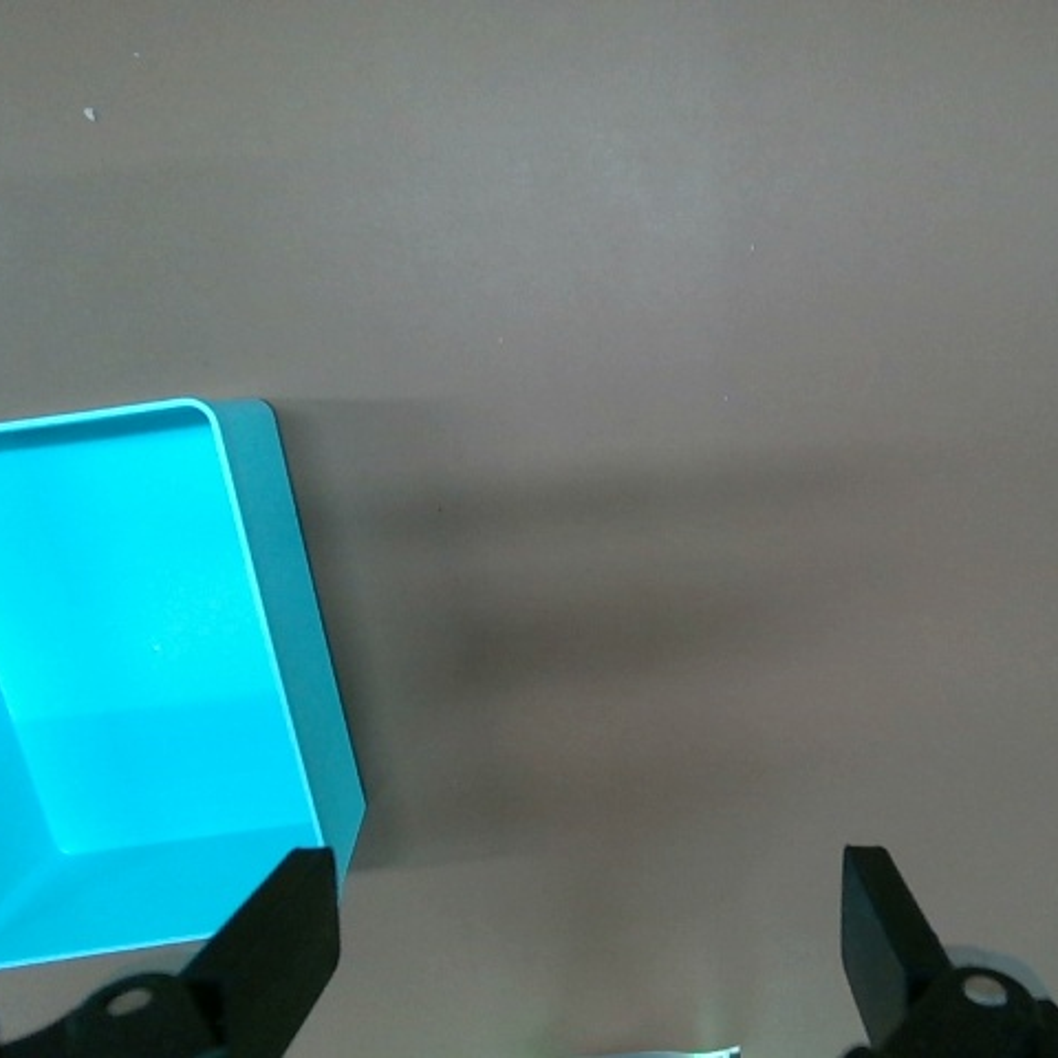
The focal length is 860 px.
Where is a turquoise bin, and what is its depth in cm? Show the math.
Location: (142, 739)
Endpoints: (87, 413), (157, 944)
Size in pixels = sqrt((157 - 87)^2 + (944 - 413)^2) = 536 px
Real size: about 33.5 cm
Depth = focal length * real size / size in pixels = 860 * 33.5 / 536 = 53.8 cm
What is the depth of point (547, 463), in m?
0.551
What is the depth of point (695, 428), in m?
0.550
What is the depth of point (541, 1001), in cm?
66.1
